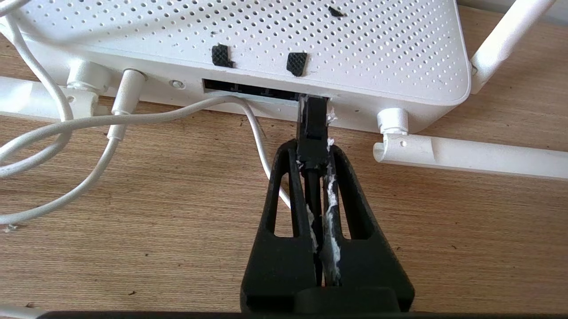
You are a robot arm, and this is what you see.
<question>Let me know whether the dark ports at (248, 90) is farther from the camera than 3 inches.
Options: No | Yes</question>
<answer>Yes</answer>
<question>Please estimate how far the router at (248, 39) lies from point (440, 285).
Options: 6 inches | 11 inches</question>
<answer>6 inches</answer>
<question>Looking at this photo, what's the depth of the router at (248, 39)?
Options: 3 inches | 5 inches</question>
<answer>5 inches</answer>
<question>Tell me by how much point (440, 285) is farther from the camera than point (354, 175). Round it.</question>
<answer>1 inch</answer>
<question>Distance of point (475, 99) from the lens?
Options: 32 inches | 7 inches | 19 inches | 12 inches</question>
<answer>7 inches</answer>
